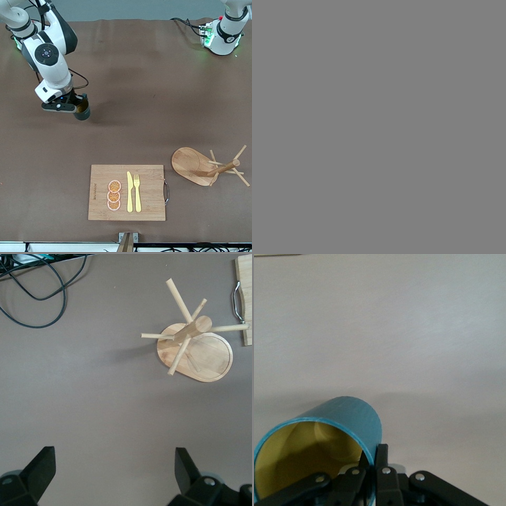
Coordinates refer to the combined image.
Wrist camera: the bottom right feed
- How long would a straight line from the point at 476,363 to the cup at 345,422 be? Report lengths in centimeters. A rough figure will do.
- 23 centimeters.
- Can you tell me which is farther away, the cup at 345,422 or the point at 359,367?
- The point at 359,367.
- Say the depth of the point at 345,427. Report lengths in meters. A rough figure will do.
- 0.13 meters.
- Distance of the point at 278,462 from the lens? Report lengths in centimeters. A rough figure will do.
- 16 centimeters.
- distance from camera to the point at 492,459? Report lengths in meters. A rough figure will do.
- 0.31 meters.
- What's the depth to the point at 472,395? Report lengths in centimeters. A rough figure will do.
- 30 centimeters.
